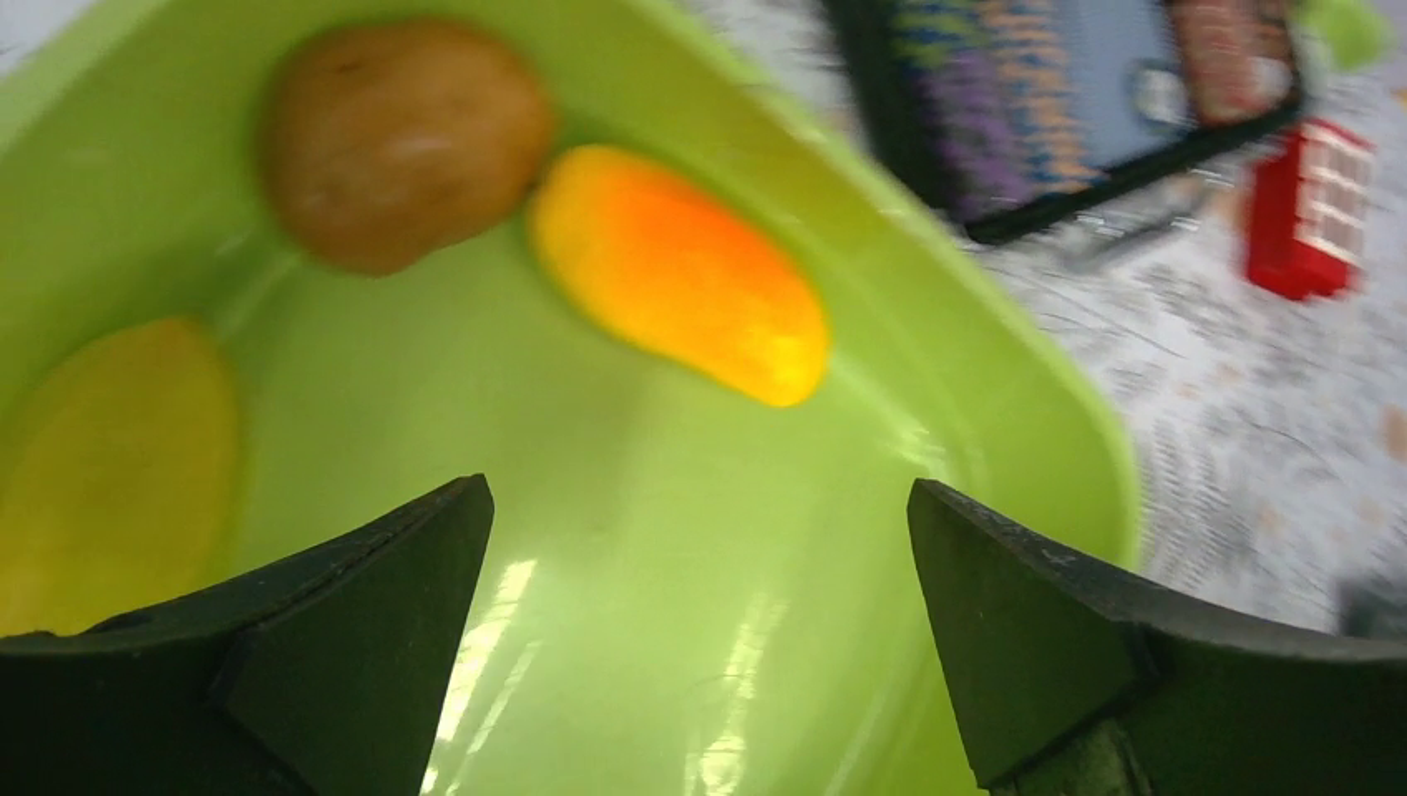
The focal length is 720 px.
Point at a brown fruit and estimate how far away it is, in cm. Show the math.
Position in the image: (412, 116)
Edges: (269, 196), (532, 73)
Apparent size = sqrt((532 - 269)**2 + (196 - 73)**2) = 290 px
Real size ~ 8.3 cm
Depth = focal length * real size / apparent size = 720 * 8.3 / 290 = 20.6 cm
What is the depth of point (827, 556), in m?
0.307
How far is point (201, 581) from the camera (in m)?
0.194
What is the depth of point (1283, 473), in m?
0.446
